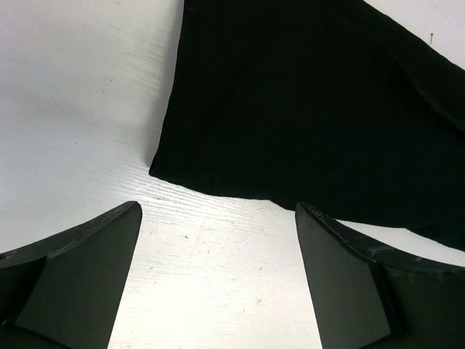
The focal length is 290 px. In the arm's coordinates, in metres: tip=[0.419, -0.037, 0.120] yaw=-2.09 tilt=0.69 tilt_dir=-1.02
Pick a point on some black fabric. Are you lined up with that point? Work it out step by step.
Black fabric: at (309, 101)
Where the gripper would land if it went straight down: (179, 166)
Offset right in the image ≈ 0.117 m
Offset up in the image ≈ 0.051 m
Image right, in the arm's axes = (cos(yaw), sin(yaw)) = (cos(-2.09), sin(-2.09)) = (-0.496, -0.868)
Image up, in the arm's axes = (-sin(yaw), cos(yaw)) = (0.868, -0.496)
Move = offset right * image right + offset up * image up = 0.117 * (-0.496, -0.868) + 0.051 * (0.868, -0.496) = (-0.014, -0.127) m
Goal = tip + move = (0.419, -0.037) + (-0.014, -0.127) = (0.405, -0.164) m
Distance to move = sqrt((-0.014)^2 + (-0.127)^2) = 0.128 m
Lined up (within 0.02 m)? 0.128 >= 0.02, so no
